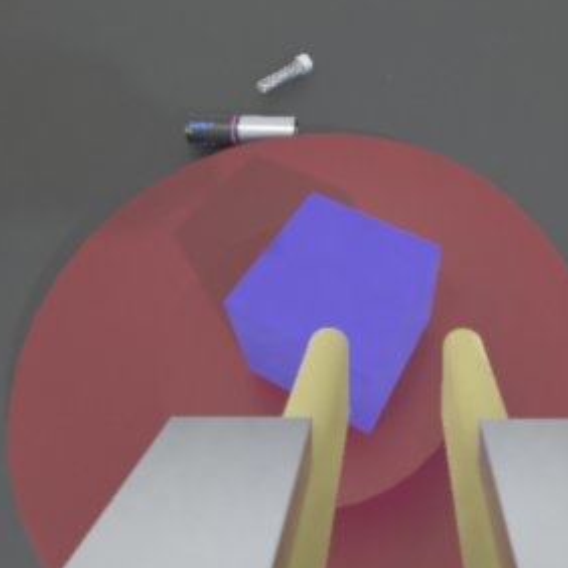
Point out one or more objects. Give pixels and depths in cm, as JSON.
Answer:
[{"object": "bolt", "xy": [287, 73], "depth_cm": 37.1}, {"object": "battery", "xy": [236, 129], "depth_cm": 33.6}, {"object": "cube", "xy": [343, 293], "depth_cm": 21.1}, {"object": "plate", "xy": [184, 357], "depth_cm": 27.5}]

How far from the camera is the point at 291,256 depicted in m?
0.223

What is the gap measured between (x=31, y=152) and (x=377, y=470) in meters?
0.278

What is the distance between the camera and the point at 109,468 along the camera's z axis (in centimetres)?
24.6

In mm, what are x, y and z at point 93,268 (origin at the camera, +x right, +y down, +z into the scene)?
(-88, -9, 292)

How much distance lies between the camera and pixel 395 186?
303mm

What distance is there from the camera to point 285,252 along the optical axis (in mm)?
224

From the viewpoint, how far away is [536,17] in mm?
395

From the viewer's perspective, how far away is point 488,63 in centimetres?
37.0

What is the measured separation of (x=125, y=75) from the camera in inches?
15.72

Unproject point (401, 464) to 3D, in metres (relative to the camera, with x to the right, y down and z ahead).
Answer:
(0.049, 0.073, 0.236)

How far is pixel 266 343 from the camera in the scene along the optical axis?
22.5 cm
